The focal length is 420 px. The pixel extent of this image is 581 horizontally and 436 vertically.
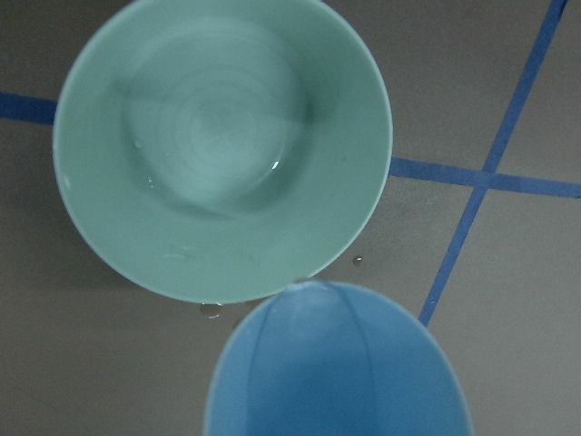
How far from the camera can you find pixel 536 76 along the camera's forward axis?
0.718 feet

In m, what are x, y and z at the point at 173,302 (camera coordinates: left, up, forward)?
(0.061, -0.044, 0.217)

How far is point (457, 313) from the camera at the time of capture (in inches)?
11.18

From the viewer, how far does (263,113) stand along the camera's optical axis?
18.2 cm

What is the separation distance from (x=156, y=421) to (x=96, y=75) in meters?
0.204

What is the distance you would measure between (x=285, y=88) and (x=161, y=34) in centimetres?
5.4

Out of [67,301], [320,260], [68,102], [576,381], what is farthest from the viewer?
[576,381]

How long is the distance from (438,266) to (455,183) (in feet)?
0.183

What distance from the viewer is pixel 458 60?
0.663 feet

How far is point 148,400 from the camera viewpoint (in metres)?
0.241

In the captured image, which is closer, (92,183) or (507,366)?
(92,183)

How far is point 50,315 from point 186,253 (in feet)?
0.269

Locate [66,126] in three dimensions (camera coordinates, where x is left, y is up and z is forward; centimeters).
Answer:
(7.1, 2.8, 13.2)

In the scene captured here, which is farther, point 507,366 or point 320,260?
point 507,366

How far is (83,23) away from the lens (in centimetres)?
15.3

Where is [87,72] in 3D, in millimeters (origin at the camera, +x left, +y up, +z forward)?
(63, 45, 131)

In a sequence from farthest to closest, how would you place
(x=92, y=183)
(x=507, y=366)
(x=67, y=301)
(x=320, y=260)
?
(x=507, y=366) → (x=67, y=301) → (x=320, y=260) → (x=92, y=183)

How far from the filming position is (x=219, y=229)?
190mm

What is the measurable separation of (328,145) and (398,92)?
4.6 centimetres

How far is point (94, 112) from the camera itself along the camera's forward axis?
14.8 centimetres

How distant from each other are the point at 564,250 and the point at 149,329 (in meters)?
0.272

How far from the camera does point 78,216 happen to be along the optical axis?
0.139 m

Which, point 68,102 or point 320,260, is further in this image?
point 320,260
